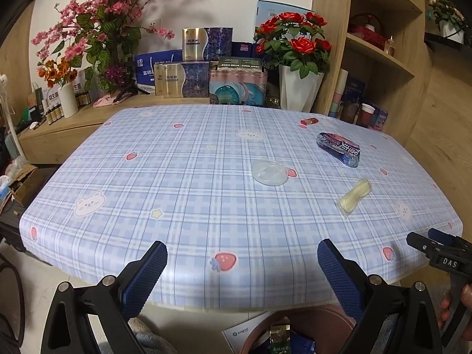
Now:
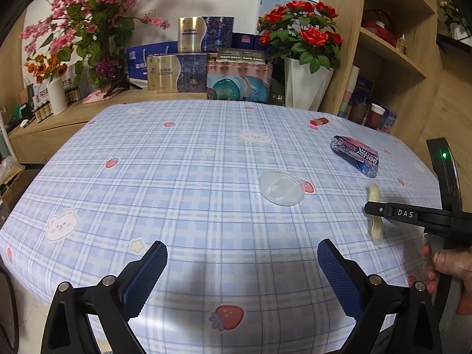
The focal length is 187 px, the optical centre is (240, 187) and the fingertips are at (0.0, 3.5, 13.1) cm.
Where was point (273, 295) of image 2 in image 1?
[259, 247]
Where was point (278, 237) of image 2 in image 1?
[264, 207]
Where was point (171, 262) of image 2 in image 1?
[182, 223]
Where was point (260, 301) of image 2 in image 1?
[249, 250]
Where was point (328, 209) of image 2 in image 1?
[308, 189]
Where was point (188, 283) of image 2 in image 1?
[195, 237]
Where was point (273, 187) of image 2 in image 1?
[263, 172]
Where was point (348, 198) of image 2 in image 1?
[327, 182]
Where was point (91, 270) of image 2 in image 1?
[117, 233]
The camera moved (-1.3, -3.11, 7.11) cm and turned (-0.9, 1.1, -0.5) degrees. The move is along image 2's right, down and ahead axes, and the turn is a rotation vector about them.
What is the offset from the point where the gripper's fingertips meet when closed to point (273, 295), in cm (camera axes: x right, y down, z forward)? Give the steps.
In image 1: (259, 247)
Lens distortion: too large to triangulate
Depth ≈ 15.5 cm
Right of the camera ≈ 3.1 cm
Down from the camera ≈ 10.2 cm
From the fingertips = (right, down, depth) − fingertips = (3.1, 10.2, 15.5) − (0.0, 3.5, 13.1) = (3.1, 6.7, 2.4) cm
Would closing now pinch that exact spot? no
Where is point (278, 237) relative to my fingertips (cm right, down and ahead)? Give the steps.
In image 1: (264, 207)
Lens distortion: small
Corrected for the turn = (264, 207) rotated by (0.9, -1.1, 0.5) degrees = (260, 204)
Shift in y = 204 − 237 = -33 px
Pixels from centre = 204 − 187 = 17 px
Depth = (focal length × move down − pixels from centre × move ahead) ÷ shift = (187 × (-3.11) − 17 × 7.11) ÷ (-33) = (-581.57 − 120.87) ÷ (-33) = -702.44 ÷ (-33) = 21.3 cm
Right of the camera ≈ 4.4 cm
Down from the camera ≈ 5.9 cm
From the fingertips = (right, down, depth) − fingertips = (4.4, 5.9, 21.3) − (0.0, 3.5, 13.1) = (4.4, 2.4, 8.2) cm
Would closing now pinch that exact spot? no
